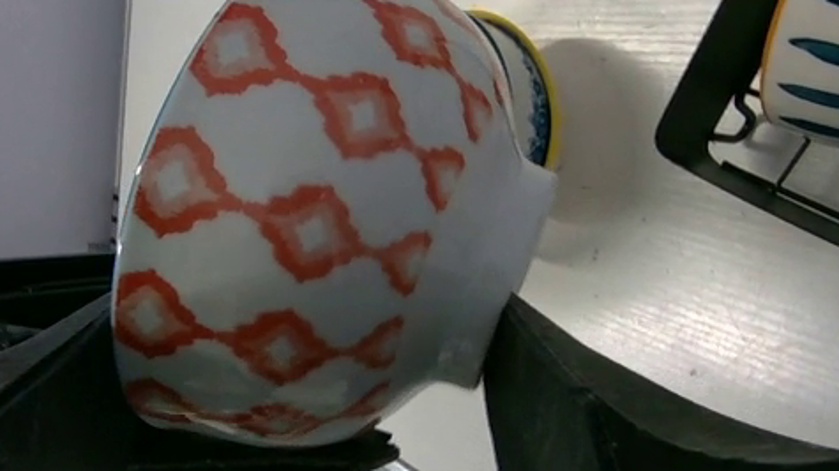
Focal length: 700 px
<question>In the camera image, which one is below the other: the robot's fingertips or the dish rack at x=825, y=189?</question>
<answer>The robot's fingertips.</answer>
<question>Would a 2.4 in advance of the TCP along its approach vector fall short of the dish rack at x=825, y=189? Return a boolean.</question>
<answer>True</answer>
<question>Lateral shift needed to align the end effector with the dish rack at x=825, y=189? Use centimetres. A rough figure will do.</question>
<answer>20 cm to the right.</answer>
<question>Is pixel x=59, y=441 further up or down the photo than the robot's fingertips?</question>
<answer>Down.</answer>
